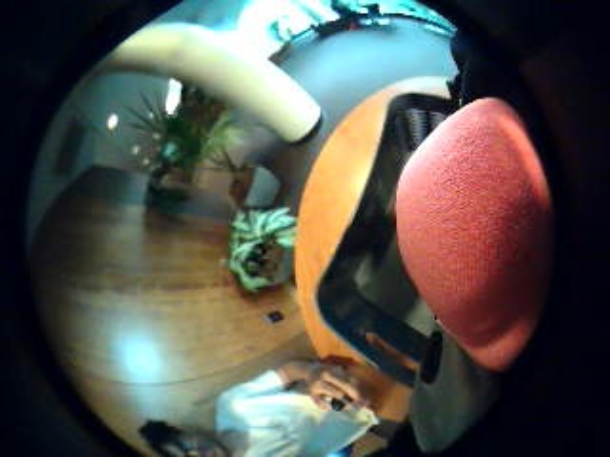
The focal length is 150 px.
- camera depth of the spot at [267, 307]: 999 millimeters
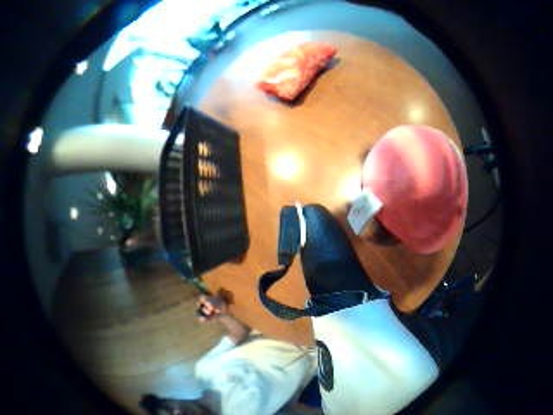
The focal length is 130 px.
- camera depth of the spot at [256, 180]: 265 millimeters
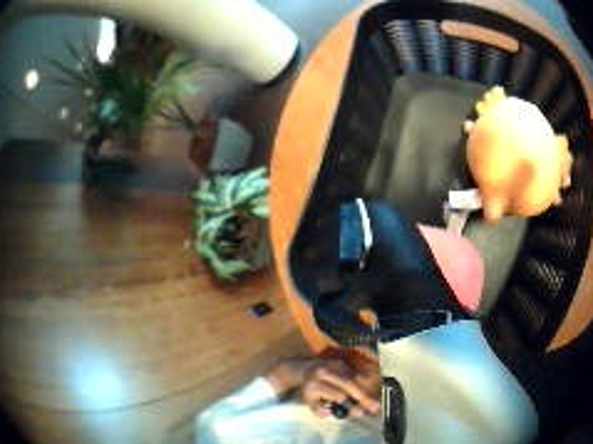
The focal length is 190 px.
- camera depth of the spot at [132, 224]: 1086 millimeters
